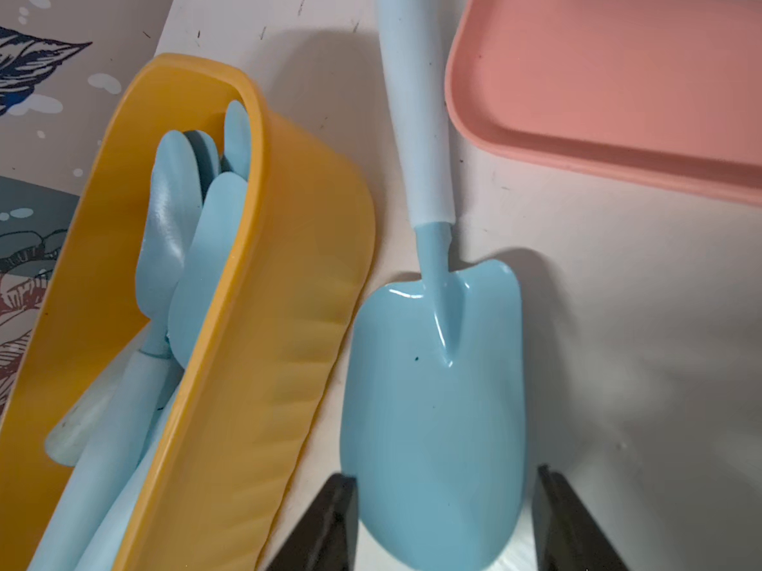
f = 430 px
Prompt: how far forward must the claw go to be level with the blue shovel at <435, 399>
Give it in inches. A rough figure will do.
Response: Estimated 2 in.

